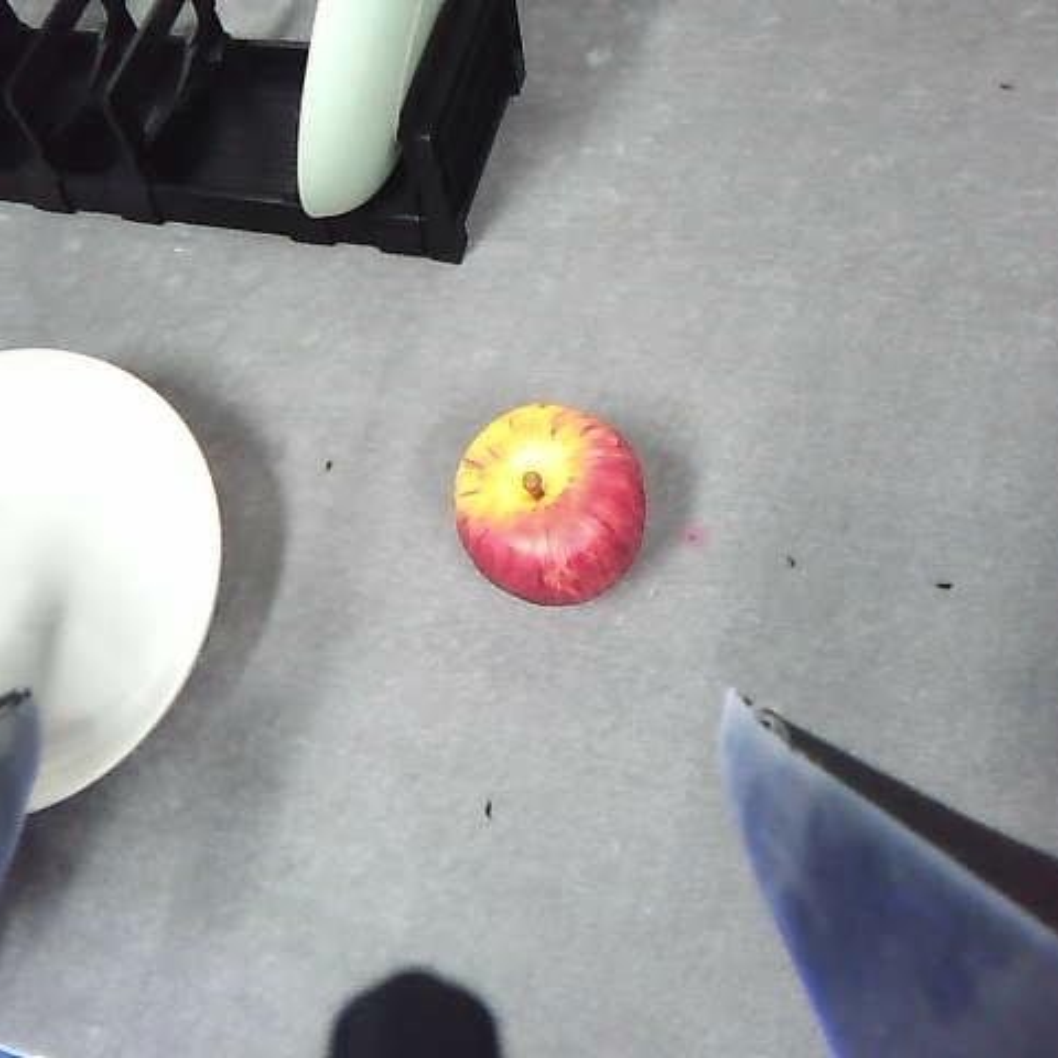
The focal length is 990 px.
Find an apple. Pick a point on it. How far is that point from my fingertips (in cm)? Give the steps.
Where the fingertips would meet: at (402, 717), depth ≈ 13.4 cm
Apple: at (552, 503), depth ≈ 34.6 cm
Ahead = object depth - fingertip depth = 34.6 - 13.4 = 21.2 cm
Right of the fingertips ≈ 5.2 cm
Down from the fingertips ≈ -3.4 cm
Total distance = sqrt(ahead^2 + right^2 + down^2) = sqrt(21.2^2 + 5.2^2 + (-3.4)^2) = 22.1 cm
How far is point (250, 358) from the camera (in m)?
0.476
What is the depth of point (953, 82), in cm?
45.2
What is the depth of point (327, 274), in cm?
48.7
